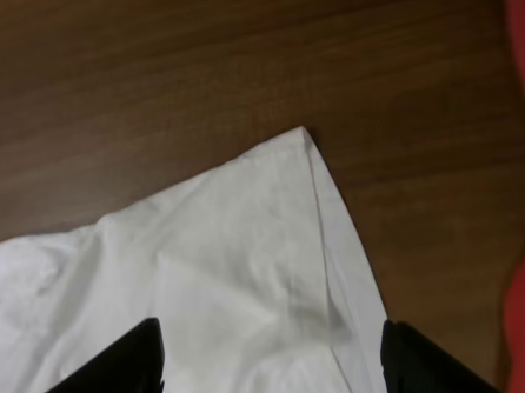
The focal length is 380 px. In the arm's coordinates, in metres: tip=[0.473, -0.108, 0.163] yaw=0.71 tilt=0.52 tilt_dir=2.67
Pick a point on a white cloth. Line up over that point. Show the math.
White cloth: at (228, 258)
Where the gripper would land: (334, 262)
Gap right in the picture ≈ -0.076 m
Gap up in the picture ≈ 0.001 m
Picture right, in the arm's axes = (cos(yaw), sin(yaw)) = (cos(0.71), sin(0.71)) = (0.758, 0.652)
Picture up, in the arm's axes = (-sin(yaw), cos(yaw)) = (-0.652, 0.758)
Move = gap right × picture right + gap up × picture up = -0.076 × (0.758, 0.652) + 0.001 × (-0.652, 0.758) = (-0.058, -0.049) m
Goal = tip + move = (0.473, -0.108) + (-0.058, -0.049) = (0.415, -0.157) m
Length of the move = √((-0.058)² + (-0.049)²) = 0.076 m
Lined up before moving (within 0.02 m)? 0.076 ≥ 0.02, so no
